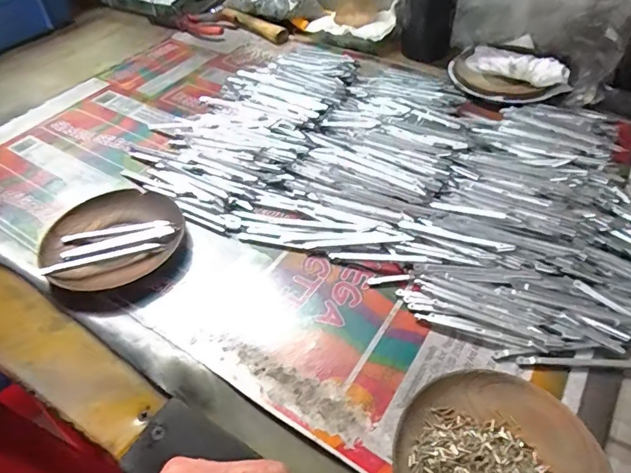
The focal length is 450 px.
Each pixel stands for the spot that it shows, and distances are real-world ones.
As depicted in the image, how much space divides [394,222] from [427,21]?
1.069 feet

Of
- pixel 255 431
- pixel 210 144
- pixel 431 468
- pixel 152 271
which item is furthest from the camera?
pixel 210 144

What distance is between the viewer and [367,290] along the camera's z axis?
35.7cm

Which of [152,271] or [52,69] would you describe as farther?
[52,69]

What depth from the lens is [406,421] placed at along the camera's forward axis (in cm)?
27.2

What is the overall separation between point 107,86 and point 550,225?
531 millimetres

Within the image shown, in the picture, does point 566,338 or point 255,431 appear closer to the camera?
point 255,431

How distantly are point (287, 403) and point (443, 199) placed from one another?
208mm

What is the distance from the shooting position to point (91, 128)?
0.52 meters

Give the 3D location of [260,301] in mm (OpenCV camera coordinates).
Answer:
(-42, 50, 349)

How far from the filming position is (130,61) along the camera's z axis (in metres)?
0.61

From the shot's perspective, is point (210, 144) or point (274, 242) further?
point (210, 144)

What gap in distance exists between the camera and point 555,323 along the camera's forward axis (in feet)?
1.05

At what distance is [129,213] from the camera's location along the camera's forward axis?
0.41 meters

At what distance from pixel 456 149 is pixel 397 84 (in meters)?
0.16

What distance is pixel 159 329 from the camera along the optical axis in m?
0.33

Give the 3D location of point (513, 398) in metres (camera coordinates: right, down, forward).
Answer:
(0.125, 0.102, 0.285)

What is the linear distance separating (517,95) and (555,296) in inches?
11.00

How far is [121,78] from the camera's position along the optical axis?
0.59 metres

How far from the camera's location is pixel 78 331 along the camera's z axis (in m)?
0.34

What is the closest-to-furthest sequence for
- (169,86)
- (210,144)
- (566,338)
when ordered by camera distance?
(566,338), (210,144), (169,86)

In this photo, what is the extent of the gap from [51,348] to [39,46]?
0.49 meters

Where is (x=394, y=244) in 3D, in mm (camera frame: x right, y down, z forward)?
(65, 7, 371)
